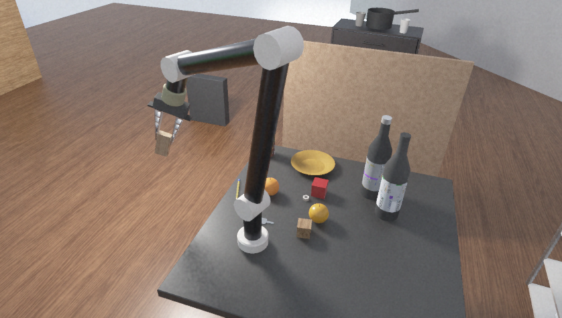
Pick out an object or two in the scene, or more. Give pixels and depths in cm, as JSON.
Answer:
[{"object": "plate", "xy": [313, 162], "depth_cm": 146.4}, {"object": "bottle", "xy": [376, 161], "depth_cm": 120.3}, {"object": "block", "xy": [163, 143], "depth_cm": 116.6}]

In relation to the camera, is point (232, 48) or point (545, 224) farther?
point (545, 224)

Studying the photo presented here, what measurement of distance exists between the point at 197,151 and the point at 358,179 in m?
1.513

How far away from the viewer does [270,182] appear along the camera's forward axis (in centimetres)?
126.6

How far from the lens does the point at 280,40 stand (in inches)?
27.34

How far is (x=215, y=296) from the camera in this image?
95.6 cm

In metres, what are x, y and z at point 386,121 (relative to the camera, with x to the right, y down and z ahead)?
(0.324, -0.115, 1.145)

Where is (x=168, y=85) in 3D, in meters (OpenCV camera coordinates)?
(-0.313, -0.205, 1.035)

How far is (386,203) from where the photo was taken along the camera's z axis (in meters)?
1.169

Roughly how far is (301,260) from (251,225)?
0.579ft

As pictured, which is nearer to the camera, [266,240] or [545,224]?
[266,240]

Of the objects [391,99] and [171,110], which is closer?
[171,110]

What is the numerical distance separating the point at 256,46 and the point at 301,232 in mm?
604

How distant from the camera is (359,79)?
166.2 centimetres

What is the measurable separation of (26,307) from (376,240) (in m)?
1.491

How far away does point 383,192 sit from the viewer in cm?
116.1

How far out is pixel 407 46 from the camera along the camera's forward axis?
8.786 feet

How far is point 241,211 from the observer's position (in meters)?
1.008
